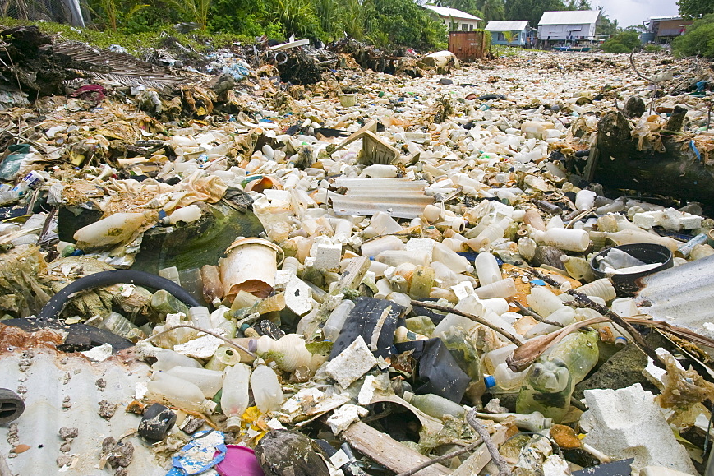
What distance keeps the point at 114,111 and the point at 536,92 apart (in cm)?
977

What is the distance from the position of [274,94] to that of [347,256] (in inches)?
264

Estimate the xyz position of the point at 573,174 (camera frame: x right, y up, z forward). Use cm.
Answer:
(223, 65, 427)

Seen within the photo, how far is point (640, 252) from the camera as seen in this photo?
2615 mm

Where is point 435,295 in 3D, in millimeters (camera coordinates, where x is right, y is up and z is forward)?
(441, -322, 2389)

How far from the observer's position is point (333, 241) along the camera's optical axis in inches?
117

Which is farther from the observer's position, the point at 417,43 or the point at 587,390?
the point at 417,43

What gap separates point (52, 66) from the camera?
235 inches

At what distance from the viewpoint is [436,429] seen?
1.46 m

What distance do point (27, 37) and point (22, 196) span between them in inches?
132

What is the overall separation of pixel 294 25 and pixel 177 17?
4.04 meters

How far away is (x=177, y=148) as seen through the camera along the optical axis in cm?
520

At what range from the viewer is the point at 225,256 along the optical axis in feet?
8.83

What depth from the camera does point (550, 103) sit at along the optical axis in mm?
8443

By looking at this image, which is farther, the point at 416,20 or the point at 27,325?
the point at 416,20

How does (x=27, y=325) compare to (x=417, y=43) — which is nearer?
(x=27, y=325)

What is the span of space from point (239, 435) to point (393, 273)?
4.42 ft

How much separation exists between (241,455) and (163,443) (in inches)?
9.4

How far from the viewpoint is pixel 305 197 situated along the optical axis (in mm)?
3802

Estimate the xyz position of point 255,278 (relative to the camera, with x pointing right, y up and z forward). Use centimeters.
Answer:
(-57, -22, 243)

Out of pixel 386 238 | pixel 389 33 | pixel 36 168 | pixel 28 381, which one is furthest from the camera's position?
pixel 389 33

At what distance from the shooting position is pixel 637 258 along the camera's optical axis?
8.57 feet

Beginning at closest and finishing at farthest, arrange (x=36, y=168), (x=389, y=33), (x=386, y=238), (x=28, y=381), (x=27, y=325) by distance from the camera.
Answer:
(x=28, y=381) < (x=27, y=325) < (x=386, y=238) < (x=36, y=168) < (x=389, y=33)
